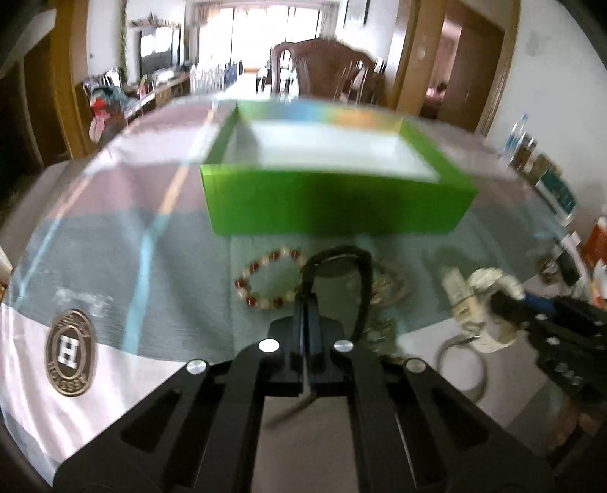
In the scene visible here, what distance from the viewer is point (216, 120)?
422 mm

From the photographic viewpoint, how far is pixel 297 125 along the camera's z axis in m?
0.327

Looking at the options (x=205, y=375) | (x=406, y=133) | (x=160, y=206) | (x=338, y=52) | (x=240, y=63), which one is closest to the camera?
(x=205, y=375)

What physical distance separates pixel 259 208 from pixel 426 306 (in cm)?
17.1

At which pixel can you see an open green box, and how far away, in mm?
[334,205], 198 mm

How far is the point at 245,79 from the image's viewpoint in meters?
4.202

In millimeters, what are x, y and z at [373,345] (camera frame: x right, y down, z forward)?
(52, 78, 156)

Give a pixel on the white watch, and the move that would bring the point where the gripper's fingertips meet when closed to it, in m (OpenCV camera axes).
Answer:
[469, 311], offset (0.114, 0.014, -0.005)

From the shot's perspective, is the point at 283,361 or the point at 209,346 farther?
the point at 209,346

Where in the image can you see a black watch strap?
(364,281)

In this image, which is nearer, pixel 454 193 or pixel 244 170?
pixel 244 170

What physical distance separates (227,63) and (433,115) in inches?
154.75

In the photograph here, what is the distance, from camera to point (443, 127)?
662 millimetres

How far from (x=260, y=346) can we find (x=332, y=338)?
28 millimetres

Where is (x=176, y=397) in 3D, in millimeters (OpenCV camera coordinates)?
(-39, 48, 52)

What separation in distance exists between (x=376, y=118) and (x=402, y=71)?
6.759 feet

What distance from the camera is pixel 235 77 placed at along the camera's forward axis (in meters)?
3.980

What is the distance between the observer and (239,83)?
154.96 inches

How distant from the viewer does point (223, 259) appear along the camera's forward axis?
0.194 metres

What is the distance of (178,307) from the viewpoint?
157mm
